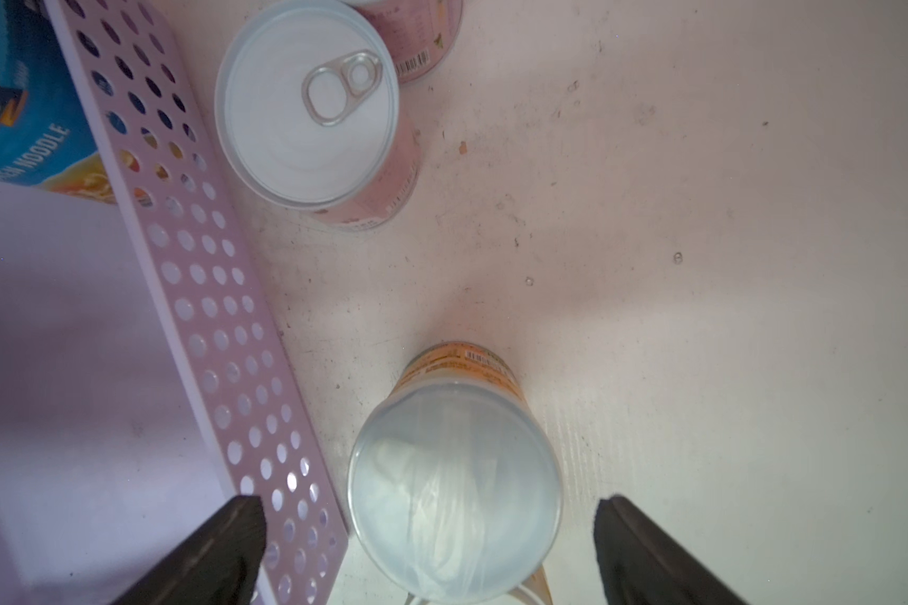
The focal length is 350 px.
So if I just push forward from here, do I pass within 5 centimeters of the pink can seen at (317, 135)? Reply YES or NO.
NO
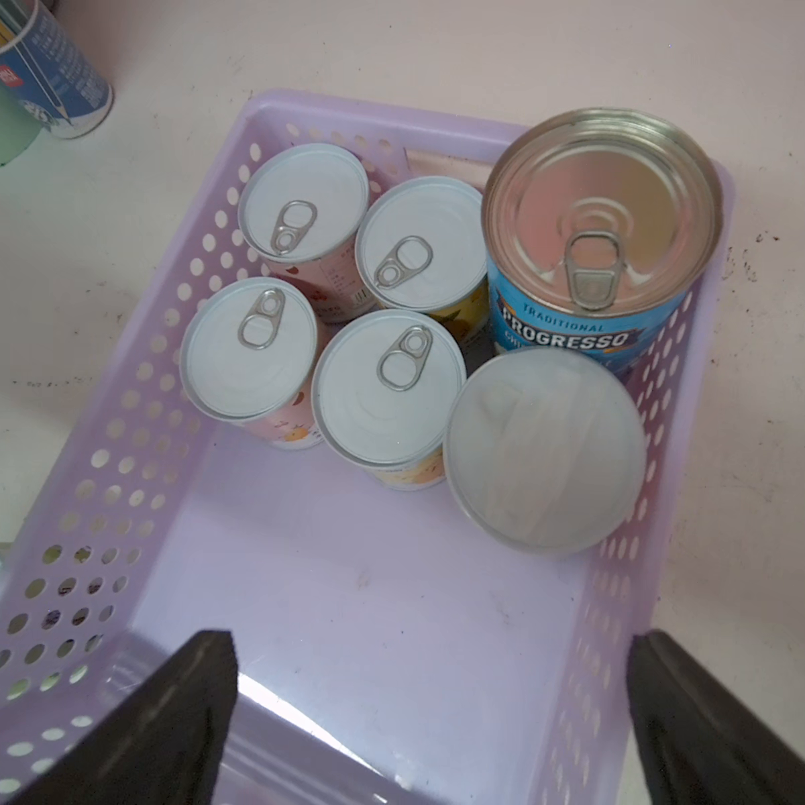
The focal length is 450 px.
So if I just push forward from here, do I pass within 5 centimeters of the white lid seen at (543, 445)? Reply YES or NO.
YES
